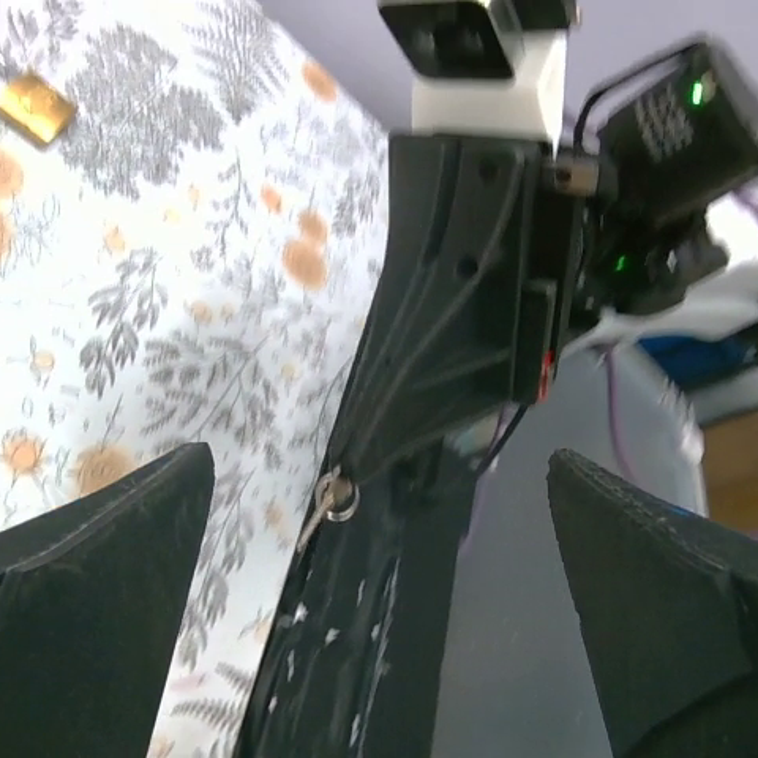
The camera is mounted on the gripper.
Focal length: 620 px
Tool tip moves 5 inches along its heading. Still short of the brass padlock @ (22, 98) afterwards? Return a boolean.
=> True
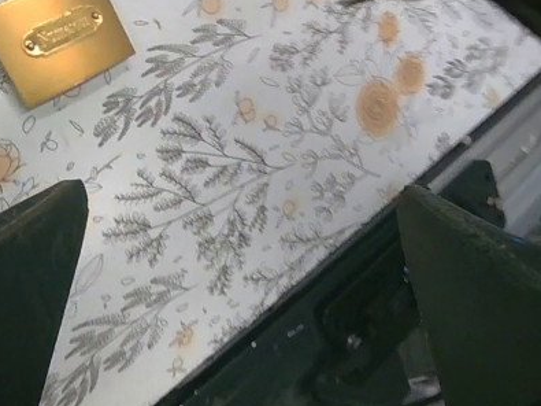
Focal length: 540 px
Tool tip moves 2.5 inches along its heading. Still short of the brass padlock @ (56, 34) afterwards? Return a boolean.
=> True
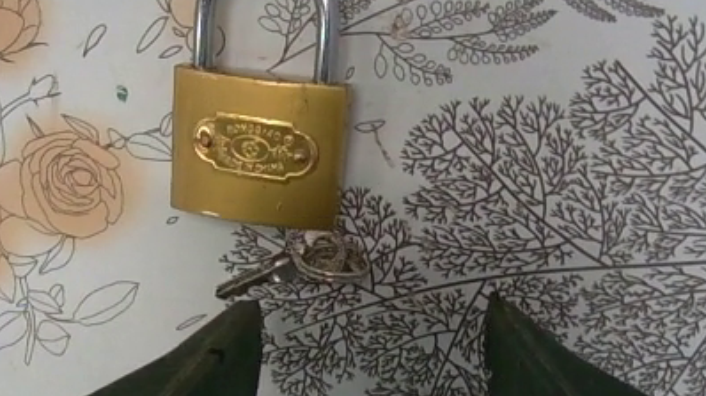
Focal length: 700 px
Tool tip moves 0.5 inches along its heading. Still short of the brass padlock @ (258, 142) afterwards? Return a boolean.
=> True
